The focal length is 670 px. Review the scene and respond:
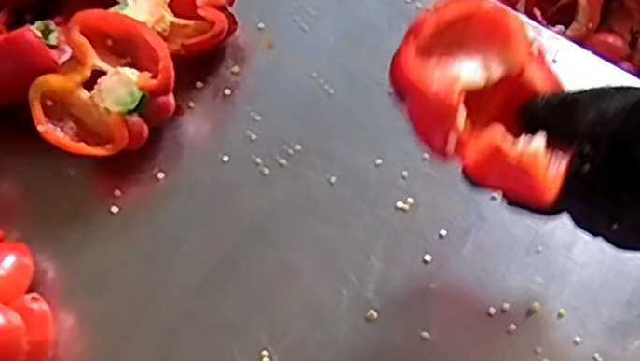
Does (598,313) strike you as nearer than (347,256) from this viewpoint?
Yes

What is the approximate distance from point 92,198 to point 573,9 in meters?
0.539

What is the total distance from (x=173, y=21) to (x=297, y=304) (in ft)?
0.744

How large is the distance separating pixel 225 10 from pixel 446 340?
0.287 metres

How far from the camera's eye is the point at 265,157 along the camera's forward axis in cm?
49.4

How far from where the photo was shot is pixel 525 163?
31.8 cm

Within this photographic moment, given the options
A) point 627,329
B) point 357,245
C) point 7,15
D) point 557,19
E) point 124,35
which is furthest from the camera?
point 557,19

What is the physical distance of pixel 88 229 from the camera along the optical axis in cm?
49.1

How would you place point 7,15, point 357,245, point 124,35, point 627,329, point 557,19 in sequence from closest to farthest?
1. point 627,329
2. point 357,245
3. point 124,35
4. point 7,15
5. point 557,19

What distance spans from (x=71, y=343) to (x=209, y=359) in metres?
0.091

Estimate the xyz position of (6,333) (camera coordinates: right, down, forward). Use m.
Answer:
(-0.178, 0.091, 0.421)

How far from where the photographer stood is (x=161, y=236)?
18.79 inches

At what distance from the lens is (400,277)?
437 mm

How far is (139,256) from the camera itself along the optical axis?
475mm

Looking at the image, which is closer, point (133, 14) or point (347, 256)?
point (347, 256)

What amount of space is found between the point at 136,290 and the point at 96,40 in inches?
6.99

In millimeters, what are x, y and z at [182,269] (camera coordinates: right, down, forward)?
(-89, 60, 464)

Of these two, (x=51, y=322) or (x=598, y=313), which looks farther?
(x=51, y=322)

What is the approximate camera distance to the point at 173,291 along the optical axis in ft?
1.503

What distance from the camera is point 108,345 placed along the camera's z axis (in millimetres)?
451

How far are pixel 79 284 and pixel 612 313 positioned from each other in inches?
13.94

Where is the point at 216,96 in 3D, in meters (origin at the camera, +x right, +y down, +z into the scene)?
(-0.073, -0.061, 0.530)

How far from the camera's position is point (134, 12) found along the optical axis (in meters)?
0.518
